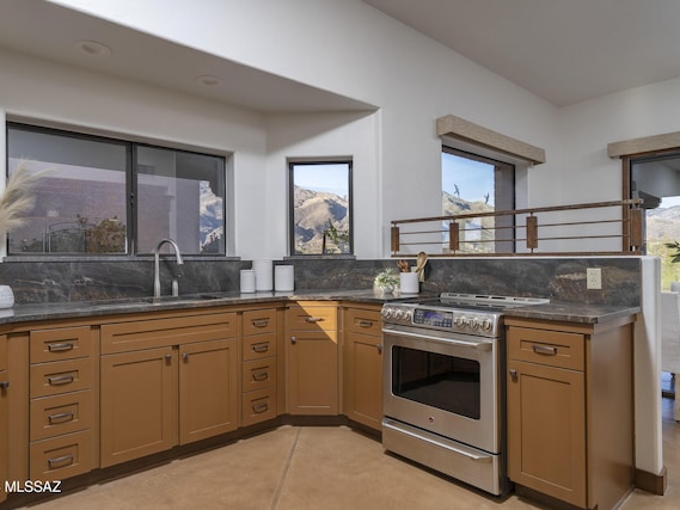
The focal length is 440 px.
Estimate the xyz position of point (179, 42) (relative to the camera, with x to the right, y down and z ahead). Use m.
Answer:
(-0.89, -1.19, 2.47)

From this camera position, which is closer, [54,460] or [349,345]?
[54,460]

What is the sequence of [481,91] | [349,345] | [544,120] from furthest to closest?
[544,120]
[481,91]
[349,345]

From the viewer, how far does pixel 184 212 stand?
339cm

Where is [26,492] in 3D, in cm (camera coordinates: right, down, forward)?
(-144, 110, 204)

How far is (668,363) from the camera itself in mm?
2984

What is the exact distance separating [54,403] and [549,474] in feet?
7.58

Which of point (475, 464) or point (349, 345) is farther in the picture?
point (349, 345)

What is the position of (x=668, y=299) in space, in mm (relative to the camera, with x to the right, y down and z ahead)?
(2168, 292, 2927)

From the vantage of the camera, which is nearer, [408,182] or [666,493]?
[666,493]

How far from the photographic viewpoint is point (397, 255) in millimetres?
3514

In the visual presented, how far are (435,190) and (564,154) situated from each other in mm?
2538

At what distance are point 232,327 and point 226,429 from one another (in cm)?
61

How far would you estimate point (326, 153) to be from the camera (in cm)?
363

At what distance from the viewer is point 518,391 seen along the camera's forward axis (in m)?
2.06

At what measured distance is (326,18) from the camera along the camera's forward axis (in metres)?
3.22

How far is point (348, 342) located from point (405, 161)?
5.47ft

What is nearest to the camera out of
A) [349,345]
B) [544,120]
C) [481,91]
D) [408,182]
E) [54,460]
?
[54,460]

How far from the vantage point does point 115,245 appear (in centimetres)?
301

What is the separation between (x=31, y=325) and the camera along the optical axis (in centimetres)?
206

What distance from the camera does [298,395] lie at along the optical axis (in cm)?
300

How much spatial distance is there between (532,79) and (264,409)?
4.33 metres

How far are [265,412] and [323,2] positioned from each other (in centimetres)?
289
